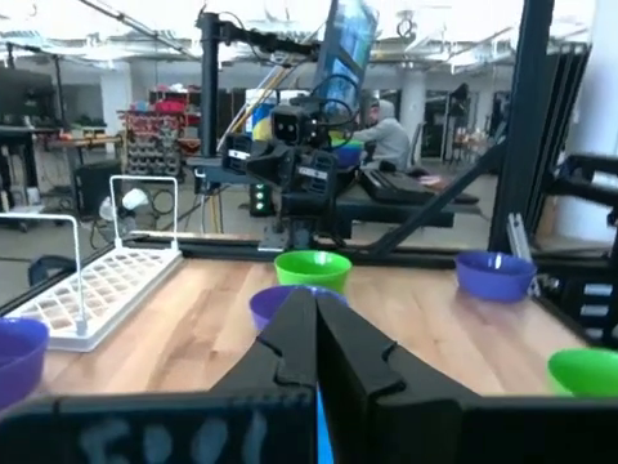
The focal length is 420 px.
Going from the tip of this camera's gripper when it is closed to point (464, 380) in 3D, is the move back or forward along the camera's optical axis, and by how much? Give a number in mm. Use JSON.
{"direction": "forward", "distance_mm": 309}

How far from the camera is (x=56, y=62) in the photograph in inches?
156.59

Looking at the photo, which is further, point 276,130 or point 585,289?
point 585,289

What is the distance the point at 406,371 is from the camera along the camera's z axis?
0.067m

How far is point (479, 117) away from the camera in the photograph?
4.014m

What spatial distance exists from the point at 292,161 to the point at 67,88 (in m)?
4.576

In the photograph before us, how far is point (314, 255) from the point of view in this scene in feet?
1.994

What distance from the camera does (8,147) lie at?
360.3 cm

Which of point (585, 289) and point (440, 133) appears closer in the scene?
point (585, 289)

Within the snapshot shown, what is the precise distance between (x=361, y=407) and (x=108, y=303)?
50.5 centimetres

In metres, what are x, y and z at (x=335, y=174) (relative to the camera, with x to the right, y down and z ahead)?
(0.036, -0.081, 0.600)

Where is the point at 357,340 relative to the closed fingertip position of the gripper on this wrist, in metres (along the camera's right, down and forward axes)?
(0.006, 0.000, -0.032)

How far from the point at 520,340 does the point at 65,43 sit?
194.93 inches

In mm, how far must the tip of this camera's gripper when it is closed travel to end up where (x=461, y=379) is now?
367

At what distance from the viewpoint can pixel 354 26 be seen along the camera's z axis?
0.928 meters

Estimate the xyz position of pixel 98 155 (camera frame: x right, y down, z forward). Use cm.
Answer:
(-207.0, -75.3, 395.9)

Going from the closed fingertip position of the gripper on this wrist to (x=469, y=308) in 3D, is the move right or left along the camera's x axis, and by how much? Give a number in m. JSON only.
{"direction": "right", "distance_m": 0.209}

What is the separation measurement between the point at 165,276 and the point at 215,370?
0.260 metres

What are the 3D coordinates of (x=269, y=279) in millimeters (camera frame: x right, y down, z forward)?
(-57, 67, 594)

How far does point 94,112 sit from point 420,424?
4967 mm

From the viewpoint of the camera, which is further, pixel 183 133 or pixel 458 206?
pixel 183 133

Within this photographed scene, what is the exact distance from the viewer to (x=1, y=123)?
344.6 cm

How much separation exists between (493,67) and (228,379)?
176.07 inches

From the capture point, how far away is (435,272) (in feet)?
2.228

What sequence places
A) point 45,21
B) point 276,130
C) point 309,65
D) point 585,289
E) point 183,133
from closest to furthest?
point 276,130 → point 585,289 → point 309,65 → point 183,133 → point 45,21

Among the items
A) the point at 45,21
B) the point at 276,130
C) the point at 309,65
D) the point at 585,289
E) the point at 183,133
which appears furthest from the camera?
the point at 45,21

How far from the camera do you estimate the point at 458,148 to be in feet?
13.304
